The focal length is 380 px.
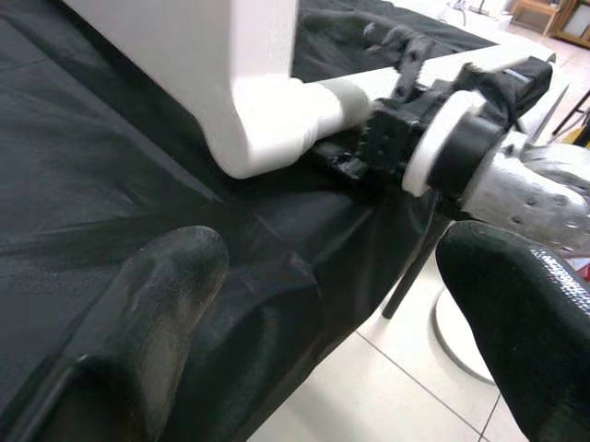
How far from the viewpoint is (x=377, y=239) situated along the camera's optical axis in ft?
0.881

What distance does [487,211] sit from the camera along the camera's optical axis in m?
0.206

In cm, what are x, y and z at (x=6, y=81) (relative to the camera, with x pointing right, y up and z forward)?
(-22.3, 10.4, 28.3)

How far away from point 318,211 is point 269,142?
5.6 cm

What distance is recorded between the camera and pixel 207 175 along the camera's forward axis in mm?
242

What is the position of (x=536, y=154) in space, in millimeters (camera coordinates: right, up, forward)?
(128, 35, 201)

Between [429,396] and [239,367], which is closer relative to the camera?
[239,367]

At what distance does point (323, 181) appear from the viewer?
0.861 feet

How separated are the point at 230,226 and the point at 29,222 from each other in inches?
3.98

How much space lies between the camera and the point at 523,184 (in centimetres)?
19.2

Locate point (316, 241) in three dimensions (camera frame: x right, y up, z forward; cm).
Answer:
(1.1, -1.4, 22.9)

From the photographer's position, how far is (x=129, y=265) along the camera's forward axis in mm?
73

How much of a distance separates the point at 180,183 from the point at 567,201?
0.693ft

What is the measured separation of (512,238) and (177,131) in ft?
0.793

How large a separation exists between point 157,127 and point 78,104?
0.064m

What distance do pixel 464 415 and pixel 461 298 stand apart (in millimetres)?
935

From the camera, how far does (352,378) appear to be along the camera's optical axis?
88.8cm

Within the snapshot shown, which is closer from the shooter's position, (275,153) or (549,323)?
(549,323)

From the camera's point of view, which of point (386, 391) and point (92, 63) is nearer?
point (92, 63)

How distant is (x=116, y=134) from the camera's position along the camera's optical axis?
25.4 cm

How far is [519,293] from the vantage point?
0.070 m

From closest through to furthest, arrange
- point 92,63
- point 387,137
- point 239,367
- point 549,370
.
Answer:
point 549,370
point 239,367
point 387,137
point 92,63

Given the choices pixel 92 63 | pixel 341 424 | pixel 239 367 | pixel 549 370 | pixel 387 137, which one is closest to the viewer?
pixel 549 370
